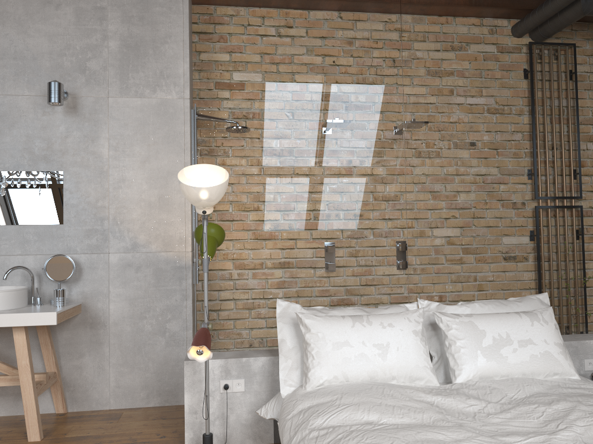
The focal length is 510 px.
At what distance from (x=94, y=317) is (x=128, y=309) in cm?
23

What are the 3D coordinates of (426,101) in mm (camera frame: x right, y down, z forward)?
(858, -797, 3389)

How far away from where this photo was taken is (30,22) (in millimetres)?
3659

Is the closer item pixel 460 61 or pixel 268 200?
pixel 268 200

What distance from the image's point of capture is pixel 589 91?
3.56m

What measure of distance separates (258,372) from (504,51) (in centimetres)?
265

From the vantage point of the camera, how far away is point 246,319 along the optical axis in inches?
124

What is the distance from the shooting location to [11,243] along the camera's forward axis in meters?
3.58

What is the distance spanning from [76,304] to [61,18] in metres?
2.05

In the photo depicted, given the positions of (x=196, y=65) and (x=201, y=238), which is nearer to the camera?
(x=201, y=238)

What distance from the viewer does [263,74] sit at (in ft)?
10.6

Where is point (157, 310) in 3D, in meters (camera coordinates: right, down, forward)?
(-1.00, 0.64, 3.70)

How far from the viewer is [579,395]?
94.1 inches

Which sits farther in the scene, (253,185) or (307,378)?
(253,185)

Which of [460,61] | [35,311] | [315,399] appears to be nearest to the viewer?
[315,399]

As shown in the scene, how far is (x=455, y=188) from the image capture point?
339cm

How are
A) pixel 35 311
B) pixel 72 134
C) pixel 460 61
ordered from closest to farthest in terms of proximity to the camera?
1. pixel 35 311
2. pixel 460 61
3. pixel 72 134

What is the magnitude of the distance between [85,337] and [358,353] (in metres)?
2.07

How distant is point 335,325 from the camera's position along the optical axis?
270 cm

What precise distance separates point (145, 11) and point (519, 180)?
9.58 ft

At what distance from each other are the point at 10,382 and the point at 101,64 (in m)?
2.25

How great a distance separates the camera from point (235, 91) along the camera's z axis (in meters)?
3.21

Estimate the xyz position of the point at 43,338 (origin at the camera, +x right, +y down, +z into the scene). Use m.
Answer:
(-1.73, 0.80, 3.51)
